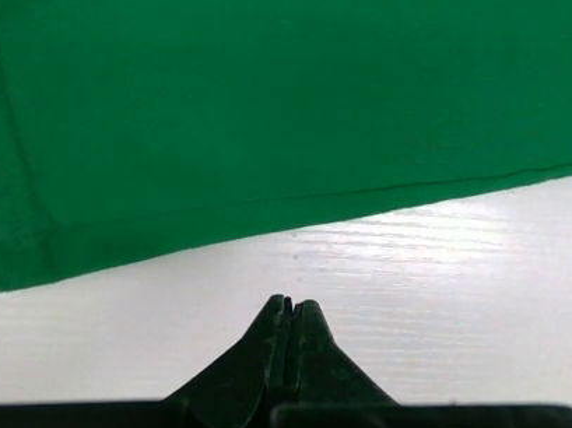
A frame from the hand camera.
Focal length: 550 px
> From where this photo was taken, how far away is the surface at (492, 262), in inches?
~8.3 in.
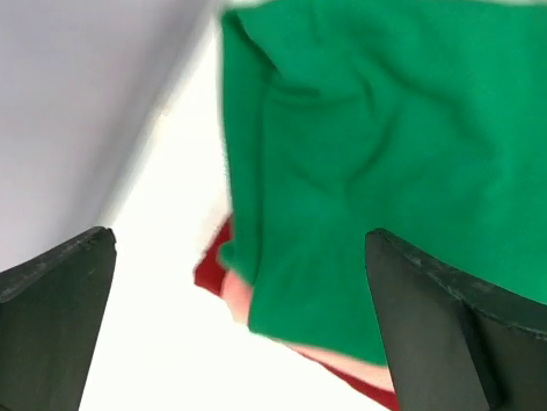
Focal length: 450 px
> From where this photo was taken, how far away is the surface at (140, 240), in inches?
~13.1 in.
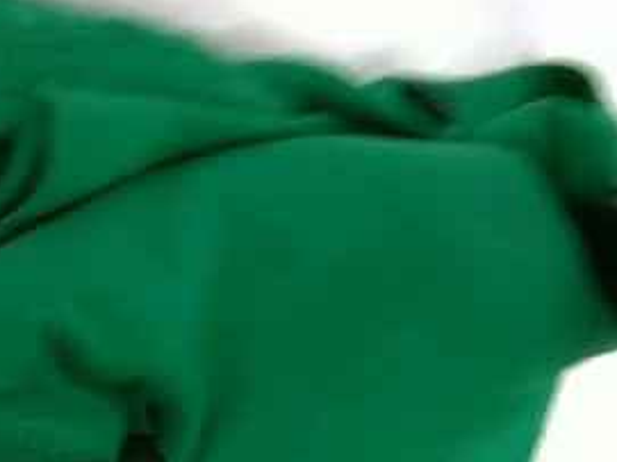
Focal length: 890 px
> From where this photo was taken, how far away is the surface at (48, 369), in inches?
~5.1 in.
